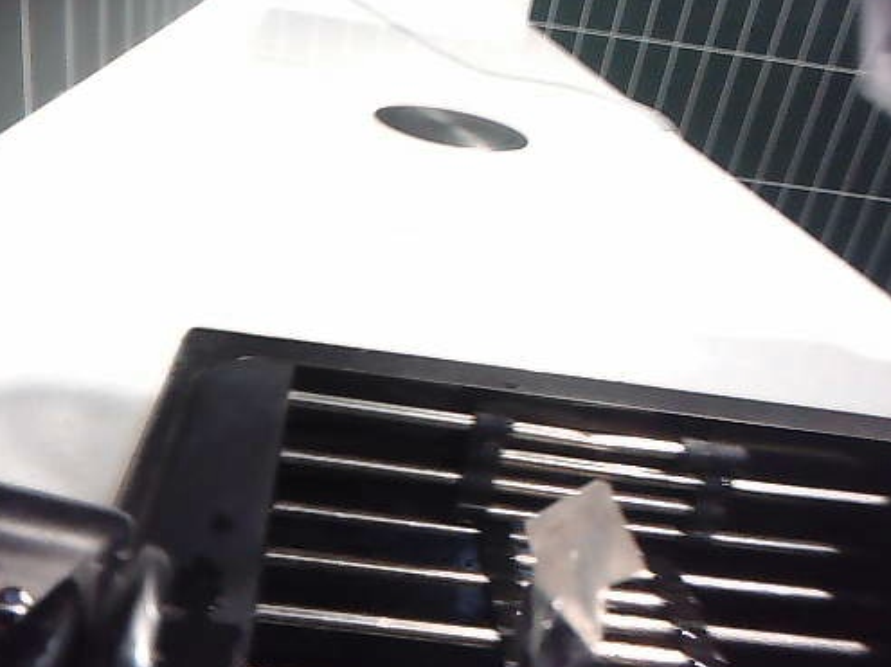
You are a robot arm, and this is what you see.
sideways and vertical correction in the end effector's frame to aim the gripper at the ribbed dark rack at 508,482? Right 69mm, down 189mm.
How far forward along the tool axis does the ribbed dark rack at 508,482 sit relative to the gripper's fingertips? 229mm.
